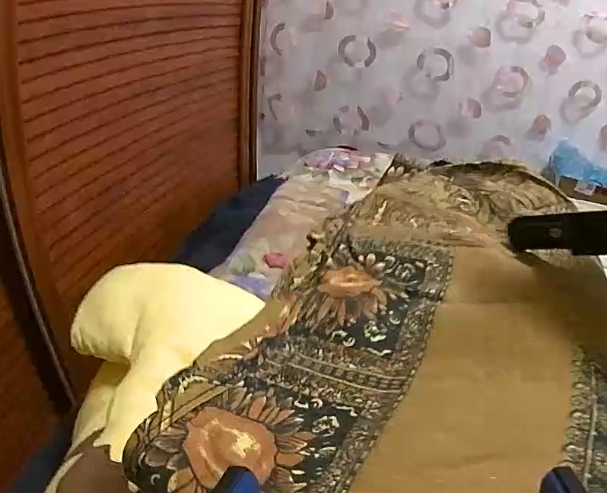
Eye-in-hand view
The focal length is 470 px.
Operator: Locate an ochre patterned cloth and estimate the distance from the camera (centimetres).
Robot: <456, 425>, 12.9 centimeters
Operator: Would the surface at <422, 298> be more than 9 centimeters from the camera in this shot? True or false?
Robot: true
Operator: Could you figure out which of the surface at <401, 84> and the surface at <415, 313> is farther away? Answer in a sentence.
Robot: Of the surface at <401, 84> and the surface at <415, 313>, the more remote from the camera is the surface at <401, 84>.
